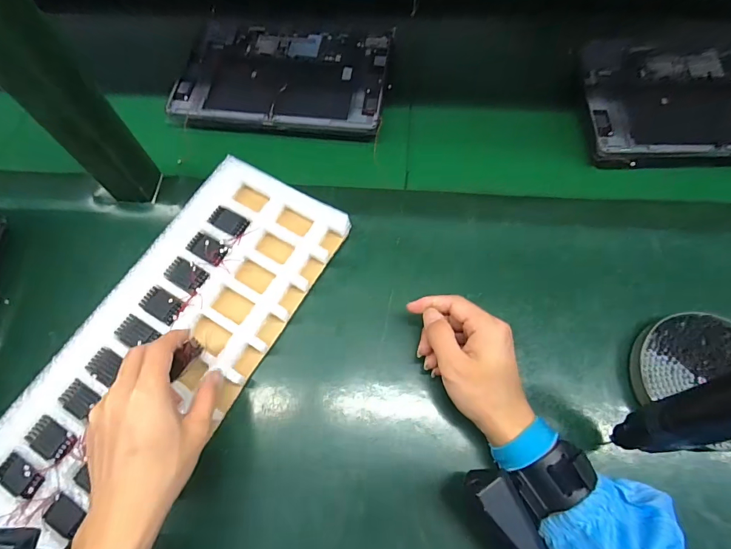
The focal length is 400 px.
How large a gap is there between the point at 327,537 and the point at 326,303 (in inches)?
7.86

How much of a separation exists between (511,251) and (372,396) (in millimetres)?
203

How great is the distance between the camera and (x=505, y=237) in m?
0.416

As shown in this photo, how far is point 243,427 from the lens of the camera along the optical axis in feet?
1.152

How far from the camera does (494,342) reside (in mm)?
300

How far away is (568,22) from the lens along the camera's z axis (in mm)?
619

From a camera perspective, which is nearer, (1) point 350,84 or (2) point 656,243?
(2) point 656,243

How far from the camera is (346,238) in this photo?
1.368 ft

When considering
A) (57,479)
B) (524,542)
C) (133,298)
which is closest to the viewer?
(524,542)

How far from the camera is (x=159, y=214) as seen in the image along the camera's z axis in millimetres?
439

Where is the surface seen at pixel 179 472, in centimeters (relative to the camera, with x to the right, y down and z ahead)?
(-12.4, 13.2, 26.1)

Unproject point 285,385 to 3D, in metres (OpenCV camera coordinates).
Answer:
(-0.074, 0.103, 0.364)

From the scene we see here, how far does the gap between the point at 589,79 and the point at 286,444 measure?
51.8 cm

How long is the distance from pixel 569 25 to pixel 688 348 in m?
0.514

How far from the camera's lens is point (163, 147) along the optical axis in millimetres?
462

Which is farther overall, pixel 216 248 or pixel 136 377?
pixel 216 248

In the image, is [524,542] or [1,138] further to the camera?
[1,138]

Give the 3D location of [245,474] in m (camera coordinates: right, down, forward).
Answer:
(-0.103, 0.172, 0.336)

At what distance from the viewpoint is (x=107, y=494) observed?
24.2 centimetres

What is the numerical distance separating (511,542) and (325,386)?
7.25 inches

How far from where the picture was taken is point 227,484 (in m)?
0.333

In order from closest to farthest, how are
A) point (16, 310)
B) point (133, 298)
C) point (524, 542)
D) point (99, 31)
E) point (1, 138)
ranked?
point (524, 542), point (133, 298), point (16, 310), point (1, 138), point (99, 31)

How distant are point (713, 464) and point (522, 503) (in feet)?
0.595
